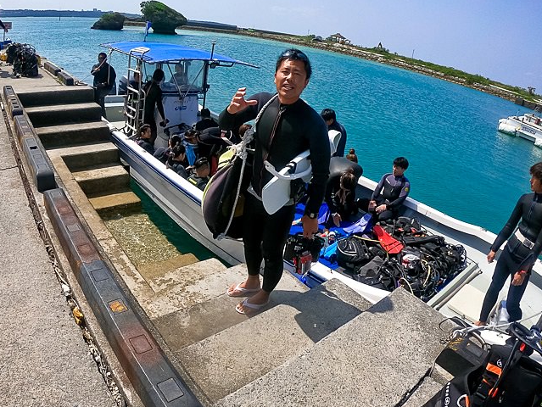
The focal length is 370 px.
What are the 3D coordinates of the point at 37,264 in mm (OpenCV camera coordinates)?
(-1956, 507, 2959)

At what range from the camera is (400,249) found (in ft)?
18.7

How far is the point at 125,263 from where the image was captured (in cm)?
462

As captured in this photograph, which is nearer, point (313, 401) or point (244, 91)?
point (313, 401)

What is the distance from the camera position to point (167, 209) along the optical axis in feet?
25.4

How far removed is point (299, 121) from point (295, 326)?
1.56m

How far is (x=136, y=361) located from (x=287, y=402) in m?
0.88

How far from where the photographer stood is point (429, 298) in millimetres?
5226

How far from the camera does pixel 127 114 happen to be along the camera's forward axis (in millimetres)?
8725

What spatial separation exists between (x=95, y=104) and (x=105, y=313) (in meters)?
7.05

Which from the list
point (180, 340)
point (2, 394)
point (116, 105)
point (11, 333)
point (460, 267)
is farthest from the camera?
point (116, 105)

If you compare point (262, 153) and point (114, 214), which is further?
point (114, 214)

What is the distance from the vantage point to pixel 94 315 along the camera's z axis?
2.50 m

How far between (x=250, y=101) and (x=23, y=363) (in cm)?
231

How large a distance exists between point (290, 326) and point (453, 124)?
30.8 meters

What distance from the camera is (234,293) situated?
3417 mm

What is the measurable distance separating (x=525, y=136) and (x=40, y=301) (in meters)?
35.1

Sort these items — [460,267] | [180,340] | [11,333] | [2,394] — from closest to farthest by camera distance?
[2,394] → [11,333] → [180,340] → [460,267]

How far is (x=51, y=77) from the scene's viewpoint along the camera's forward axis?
33.0ft

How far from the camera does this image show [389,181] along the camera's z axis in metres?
6.71

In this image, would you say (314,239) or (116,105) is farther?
(116,105)

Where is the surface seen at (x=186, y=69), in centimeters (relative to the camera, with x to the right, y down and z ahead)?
(-199, -312, 843)

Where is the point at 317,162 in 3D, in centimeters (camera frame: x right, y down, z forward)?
(33, -30, 273)
